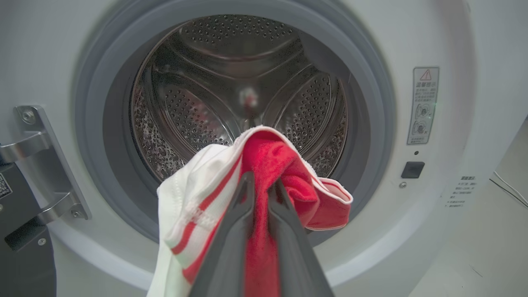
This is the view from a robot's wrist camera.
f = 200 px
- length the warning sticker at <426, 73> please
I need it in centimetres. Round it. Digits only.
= 8
